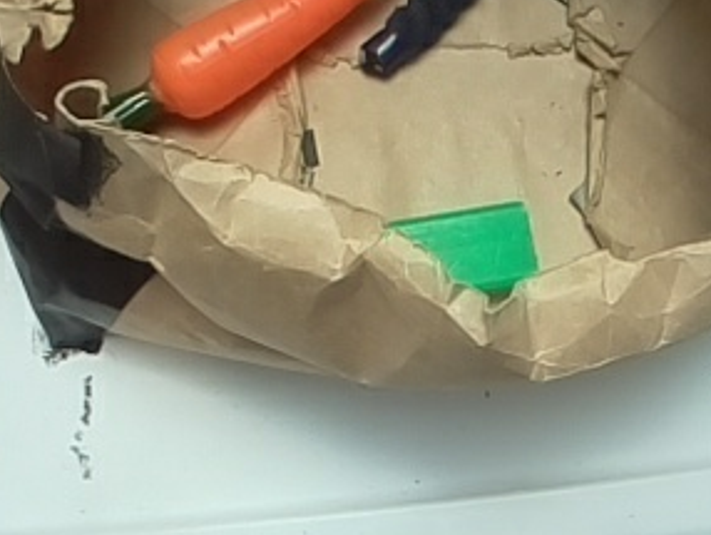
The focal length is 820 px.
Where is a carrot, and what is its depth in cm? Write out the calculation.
Position in the image: (267, 33)
Edges: (239, 3), (274, 74)
Size in pixels = √((274 - 239)² + (74 - 3)²) = 79 px
True size ≈ 2.6 cm
Distance = focal length × true size / size in pixels = 820 × 2.6 / 79 = 27.0 cm
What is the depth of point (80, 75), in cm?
30.3
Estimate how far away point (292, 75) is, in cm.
29.3
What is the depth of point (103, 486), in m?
0.292
